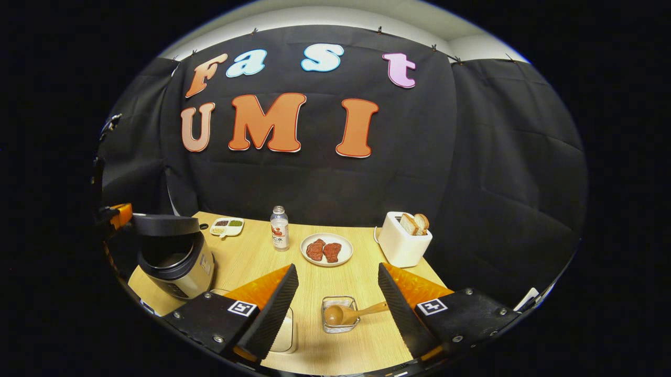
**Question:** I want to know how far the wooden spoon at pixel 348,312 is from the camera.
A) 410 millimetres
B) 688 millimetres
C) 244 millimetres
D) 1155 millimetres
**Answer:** C

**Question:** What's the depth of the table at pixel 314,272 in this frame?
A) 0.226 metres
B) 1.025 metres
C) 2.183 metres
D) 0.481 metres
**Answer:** D

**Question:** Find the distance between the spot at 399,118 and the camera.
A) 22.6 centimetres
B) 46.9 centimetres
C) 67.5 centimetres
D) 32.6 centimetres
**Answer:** C

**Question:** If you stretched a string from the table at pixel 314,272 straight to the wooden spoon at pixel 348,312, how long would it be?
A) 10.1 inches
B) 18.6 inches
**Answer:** A

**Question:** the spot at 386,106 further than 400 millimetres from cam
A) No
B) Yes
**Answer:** B

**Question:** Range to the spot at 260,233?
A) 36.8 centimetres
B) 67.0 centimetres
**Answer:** B

